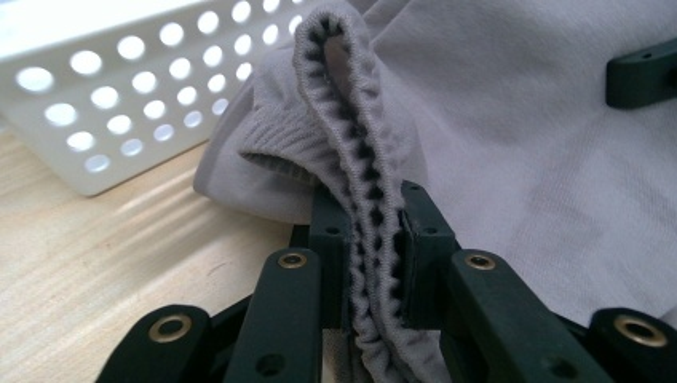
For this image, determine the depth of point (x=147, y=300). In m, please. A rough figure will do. 0.14
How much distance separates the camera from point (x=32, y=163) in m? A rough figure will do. 0.17
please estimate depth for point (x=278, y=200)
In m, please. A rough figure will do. 0.12
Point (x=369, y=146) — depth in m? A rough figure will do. 0.09
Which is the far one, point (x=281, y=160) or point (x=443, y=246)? point (x=281, y=160)
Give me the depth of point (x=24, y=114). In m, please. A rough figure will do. 0.11
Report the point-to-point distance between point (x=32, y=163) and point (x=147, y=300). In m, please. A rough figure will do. 0.09
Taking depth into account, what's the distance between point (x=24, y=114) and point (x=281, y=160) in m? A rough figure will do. 0.09
